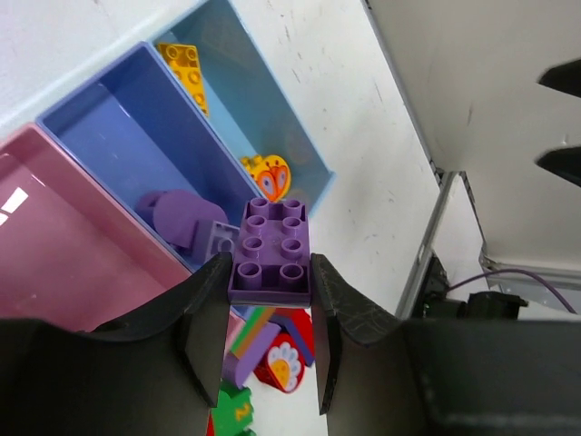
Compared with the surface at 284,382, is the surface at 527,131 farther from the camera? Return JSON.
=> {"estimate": true}
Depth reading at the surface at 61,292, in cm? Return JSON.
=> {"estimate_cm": 22.6}
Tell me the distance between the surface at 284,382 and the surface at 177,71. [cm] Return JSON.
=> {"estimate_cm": 28.2}
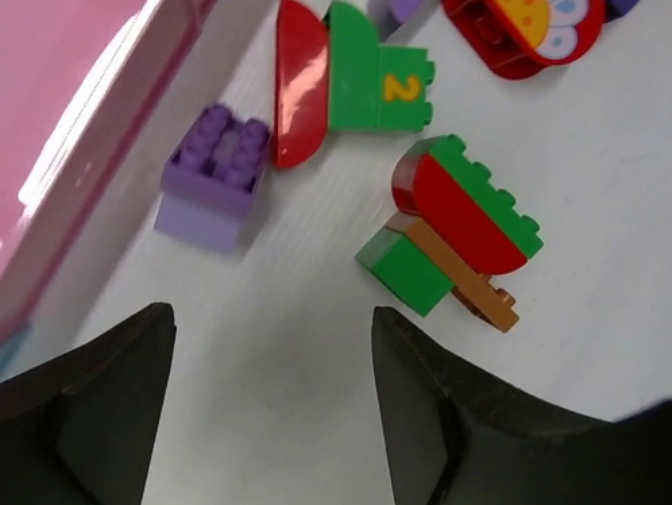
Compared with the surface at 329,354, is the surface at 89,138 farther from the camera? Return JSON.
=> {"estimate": false}
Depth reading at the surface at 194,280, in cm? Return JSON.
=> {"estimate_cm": 23.6}
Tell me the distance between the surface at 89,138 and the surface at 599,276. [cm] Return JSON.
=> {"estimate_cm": 23.9}
